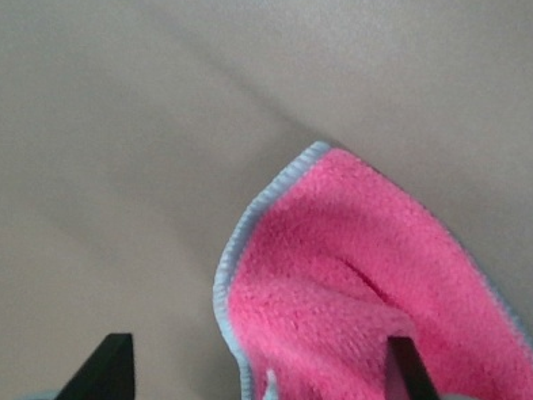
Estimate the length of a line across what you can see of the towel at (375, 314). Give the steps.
True size ≈ 10.0 cm
Edges: (216, 314), (511, 314)
Size in the image = 511 - 216 = 295 px
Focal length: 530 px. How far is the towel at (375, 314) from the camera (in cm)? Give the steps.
Depth = focal length × true size / size in the image = 530 × 10.0 / 295 = 18.0 cm
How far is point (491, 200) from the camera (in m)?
0.182
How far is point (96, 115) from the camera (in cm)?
20.6
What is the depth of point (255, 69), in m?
0.192
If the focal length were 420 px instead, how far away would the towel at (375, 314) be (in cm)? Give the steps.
Depth = focal length × true size / size in the image = 420 × 10.0 / 295 = 14.2 cm
